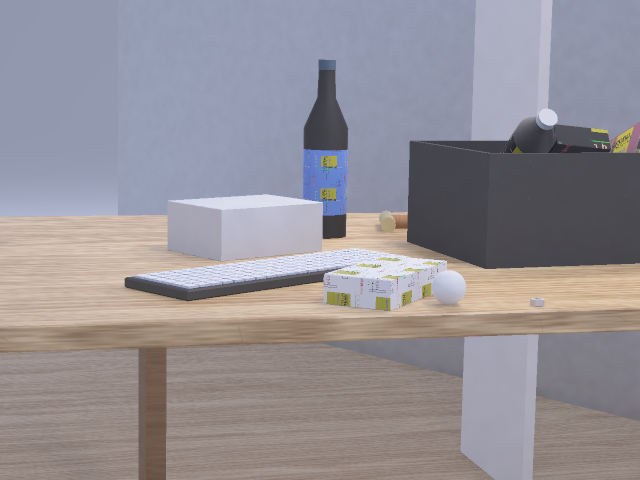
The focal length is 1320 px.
By what amount is the bottle at (327, 154) deeper than the ball at (449, 287) in metres? -> 0.60m
Let me know the depth of the keyboard at (248, 275). Use metres. -> 1.74m
farther from camera: the box at (244, 227) or the spot at pixel (391, 320)? -> the box at (244, 227)
Tell me the distance from the camera to the spot at pixel (415, 145). Use metres. -> 2.18m
Give the depth of the spot at pixel (293, 372) relative to the camera. Use metres. -> 5.29m
Tell me if the spot at pixel (160, 235) is beyond 1m from the camera. -> yes
Tell me the distance from the viewpoint to the spot at pixel (41, 439). Use metres. -> 4.30m
What's the depth to the spot at pixel (513, 414) in metres? -> 3.81m
